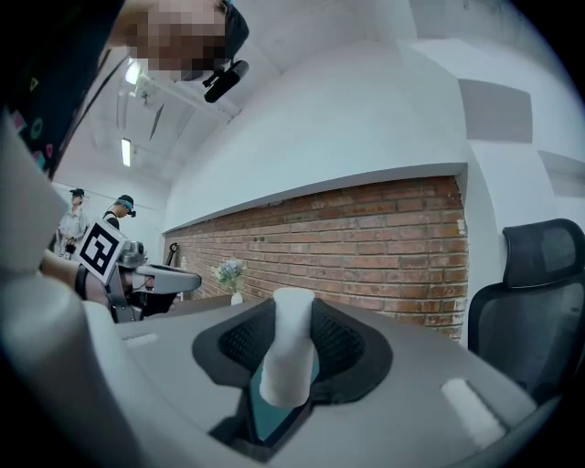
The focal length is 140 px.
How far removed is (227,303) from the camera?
2.533 feet

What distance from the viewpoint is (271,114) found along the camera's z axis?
87.4 cm

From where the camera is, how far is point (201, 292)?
126.3 cm

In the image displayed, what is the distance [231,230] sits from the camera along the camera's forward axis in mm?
1082

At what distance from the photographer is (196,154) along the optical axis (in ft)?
6.96

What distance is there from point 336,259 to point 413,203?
0.41 m

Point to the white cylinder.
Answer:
(285,361)

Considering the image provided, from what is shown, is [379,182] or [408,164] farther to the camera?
[379,182]

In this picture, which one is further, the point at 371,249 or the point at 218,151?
the point at 218,151

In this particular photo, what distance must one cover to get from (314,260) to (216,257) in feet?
3.22

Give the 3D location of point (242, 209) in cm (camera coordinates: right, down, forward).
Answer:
(-37.8, -15.4, 95.2)

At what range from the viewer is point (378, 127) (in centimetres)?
43.4

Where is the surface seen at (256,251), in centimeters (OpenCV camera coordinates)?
(-25.4, 13.7, 88.1)

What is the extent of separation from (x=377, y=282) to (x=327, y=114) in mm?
837

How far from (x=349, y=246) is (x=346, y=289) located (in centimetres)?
18.7

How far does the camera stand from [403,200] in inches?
18.71

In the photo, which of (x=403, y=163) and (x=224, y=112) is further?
(x=224, y=112)

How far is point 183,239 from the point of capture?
189.7cm
